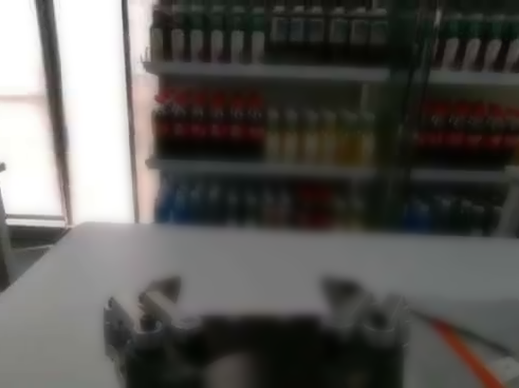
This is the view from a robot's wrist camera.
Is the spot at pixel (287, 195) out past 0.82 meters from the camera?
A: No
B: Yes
B
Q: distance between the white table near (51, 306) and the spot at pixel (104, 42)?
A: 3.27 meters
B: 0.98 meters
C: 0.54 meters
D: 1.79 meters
D
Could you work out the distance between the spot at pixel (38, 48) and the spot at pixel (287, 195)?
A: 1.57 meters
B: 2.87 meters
A
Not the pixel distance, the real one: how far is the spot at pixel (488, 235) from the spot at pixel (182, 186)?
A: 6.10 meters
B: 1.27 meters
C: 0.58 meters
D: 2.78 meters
B
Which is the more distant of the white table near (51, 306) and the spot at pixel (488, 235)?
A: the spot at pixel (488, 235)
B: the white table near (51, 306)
A
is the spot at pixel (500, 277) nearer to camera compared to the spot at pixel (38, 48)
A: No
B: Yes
B
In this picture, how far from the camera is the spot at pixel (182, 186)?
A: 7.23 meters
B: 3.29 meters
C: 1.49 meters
C
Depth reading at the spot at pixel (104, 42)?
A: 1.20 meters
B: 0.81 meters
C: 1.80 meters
C
